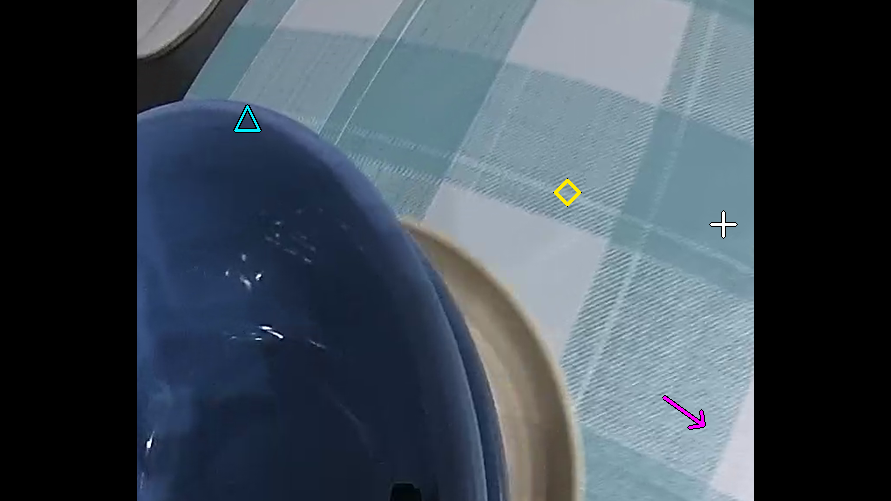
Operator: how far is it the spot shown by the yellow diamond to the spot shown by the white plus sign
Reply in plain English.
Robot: Straight-line distance, the spot shown by the yellow diamond to the spot shown by the white plus sign: 7.2 centimeters.
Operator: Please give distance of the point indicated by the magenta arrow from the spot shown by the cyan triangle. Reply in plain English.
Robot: A straight line from the point indicated by the magenta arrow to the spot shown by the cyan triangle would be 19.5 centimeters long.
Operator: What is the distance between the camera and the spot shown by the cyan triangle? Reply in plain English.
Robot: The distance from the camera to the spot shown by the cyan triangle comes out to 11.2 centimeters.
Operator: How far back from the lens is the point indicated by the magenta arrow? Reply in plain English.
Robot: From where the picture was taken, the point indicated by the magenta arrow is about 19.1 centimeters away.
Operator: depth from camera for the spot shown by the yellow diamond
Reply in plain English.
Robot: Relative to the camera, the spot shown by the yellow diamond sits at a depth of 23.8 centimeters.
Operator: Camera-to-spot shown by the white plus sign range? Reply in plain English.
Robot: Measured from the camera, the spot shown by the white plus sign is 21.7 centimeters away.
